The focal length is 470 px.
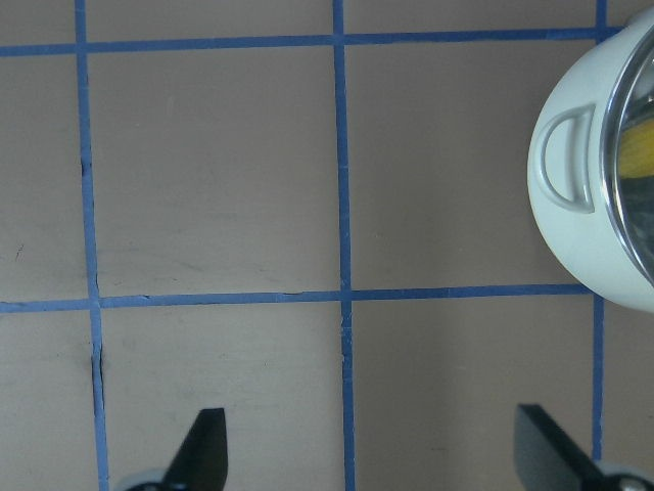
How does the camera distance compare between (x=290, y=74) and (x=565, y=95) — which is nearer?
(x=565, y=95)

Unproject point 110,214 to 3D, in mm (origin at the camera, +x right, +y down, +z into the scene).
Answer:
(-209, -29, 447)

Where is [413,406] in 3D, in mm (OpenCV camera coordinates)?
(79, 156, 455)

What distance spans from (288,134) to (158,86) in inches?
5.07

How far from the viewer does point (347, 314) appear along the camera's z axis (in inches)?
17.74

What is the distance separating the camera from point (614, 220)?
1.023 feet

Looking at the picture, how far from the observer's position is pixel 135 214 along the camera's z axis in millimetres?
447

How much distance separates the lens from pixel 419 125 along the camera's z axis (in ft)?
1.447

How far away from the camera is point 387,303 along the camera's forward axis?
0.450 m

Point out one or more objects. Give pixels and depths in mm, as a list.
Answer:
- pot [572,205]: 323 mm

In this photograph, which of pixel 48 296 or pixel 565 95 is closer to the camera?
pixel 565 95

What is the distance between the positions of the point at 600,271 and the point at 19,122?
52.3 centimetres

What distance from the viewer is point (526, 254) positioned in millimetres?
447

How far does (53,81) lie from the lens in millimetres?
441

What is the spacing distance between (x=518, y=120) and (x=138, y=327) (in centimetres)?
40.9

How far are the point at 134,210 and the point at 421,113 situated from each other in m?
0.285

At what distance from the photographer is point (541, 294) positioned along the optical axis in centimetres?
44.9
